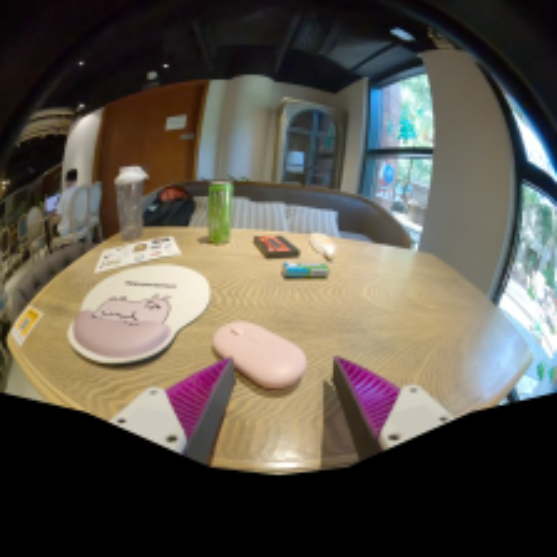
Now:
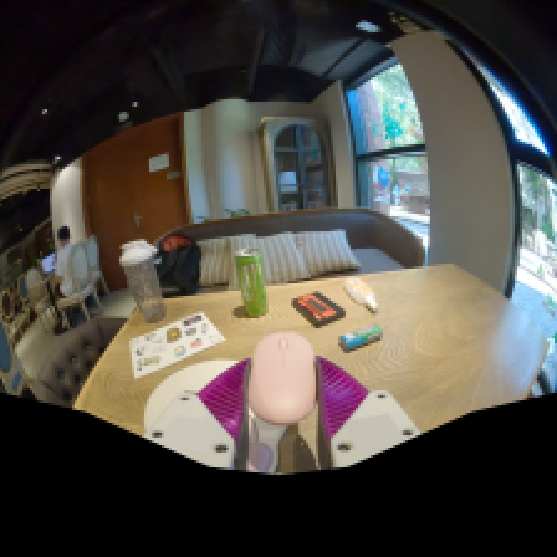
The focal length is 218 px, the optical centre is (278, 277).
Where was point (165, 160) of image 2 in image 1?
[182, 121]
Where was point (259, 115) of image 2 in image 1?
[281, 95]
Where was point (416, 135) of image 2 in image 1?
[427, 140]
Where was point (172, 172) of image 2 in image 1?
[187, 134]
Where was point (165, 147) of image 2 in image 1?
[185, 110]
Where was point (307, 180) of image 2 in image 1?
[315, 164]
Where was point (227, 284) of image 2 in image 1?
hidden
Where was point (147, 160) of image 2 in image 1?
[166, 119]
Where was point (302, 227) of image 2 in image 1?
[295, 200]
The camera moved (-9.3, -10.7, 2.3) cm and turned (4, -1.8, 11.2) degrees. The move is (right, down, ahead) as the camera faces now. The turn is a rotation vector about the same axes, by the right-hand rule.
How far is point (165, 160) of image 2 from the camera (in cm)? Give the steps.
Match in image 1: (182, 121)
Lens distortion: too large to triangulate
Depth by eye: about 236.8 cm
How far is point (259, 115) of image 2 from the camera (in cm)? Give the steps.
Match in image 1: (281, 95)
Lens distortion: too large to triangulate
Depth by eye: about 234.9 cm
